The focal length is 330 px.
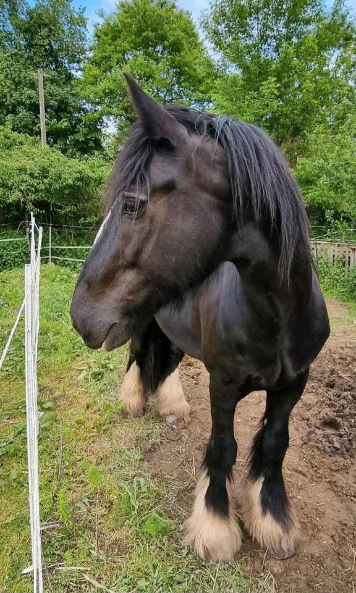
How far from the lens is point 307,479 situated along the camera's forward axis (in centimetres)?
238

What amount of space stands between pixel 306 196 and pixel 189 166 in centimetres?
1027

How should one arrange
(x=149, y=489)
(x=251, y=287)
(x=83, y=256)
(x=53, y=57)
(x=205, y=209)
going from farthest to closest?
(x=53, y=57) → (x=83, y=256) → (x=149, y=489) → (x=251, y=287) → (x=205, y=209)

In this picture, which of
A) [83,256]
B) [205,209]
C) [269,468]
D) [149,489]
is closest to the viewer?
[205,209]

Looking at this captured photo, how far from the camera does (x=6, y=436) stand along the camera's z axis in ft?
9.05

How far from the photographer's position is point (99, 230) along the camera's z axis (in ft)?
3.80

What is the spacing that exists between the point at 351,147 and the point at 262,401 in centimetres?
772

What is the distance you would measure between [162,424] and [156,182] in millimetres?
2551

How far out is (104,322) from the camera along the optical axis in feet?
3.64

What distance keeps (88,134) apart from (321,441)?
55.1 ft

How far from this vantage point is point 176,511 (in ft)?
7.11

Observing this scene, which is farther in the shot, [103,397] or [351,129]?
[351,129]

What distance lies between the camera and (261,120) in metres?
11.9

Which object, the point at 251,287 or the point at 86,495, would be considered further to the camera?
the point at 86,495

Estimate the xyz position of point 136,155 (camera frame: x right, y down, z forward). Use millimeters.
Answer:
(-132, -452, 1067)

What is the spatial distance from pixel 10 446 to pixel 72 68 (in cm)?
2071

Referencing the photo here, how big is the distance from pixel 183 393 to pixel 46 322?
2822 mm

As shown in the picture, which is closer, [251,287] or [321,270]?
[251,287]

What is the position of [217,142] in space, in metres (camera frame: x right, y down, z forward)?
(0.13, -0.52, 1.12)

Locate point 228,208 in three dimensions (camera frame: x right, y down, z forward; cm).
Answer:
(17, -29, 111)

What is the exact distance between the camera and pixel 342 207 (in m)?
8.80

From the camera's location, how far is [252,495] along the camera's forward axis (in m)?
2.02

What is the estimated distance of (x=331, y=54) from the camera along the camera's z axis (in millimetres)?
12172
